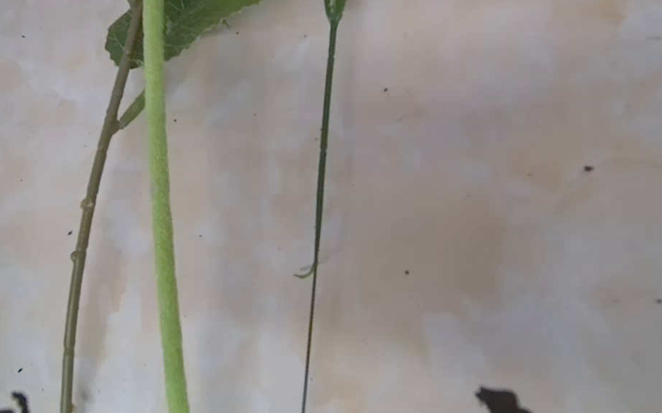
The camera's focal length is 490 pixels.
Q1. Need depth of the surface at (x=127, y=346) from the camera. [inches] A rough figure will do.
A1. 7 inches

Q2. Which one is closer up, the surface at (x=16, y=50) or the surface at (x=426, y=312)?
A2. the surface at (x=426, y=312)

Q3. Give me the range from the camera to the surface at (x=439, y=359). [inches] A rough figure will do.
A3. 7 inches

Q4. Measure how far the surface at (x=645, y=242) and the surface at (x=127, y=346) are from each other. [inches] A rough figure will do.
A4. 7 inches

Q5. how far between the surface at (x=153, y=347) and the surface at (x=439, y=359)
[inches] A rough figure will do.
A5. 4 inches

Q6. Say how far the surface at (x=426, y=312) is from the surface at (x=16, y=50). [inches] A rough figure will do.
A6. 8 inches

Q7. Depth estimate for the surface at (x=259, y=364), please. [inches] A rough figure will do.
A7. 7 inches

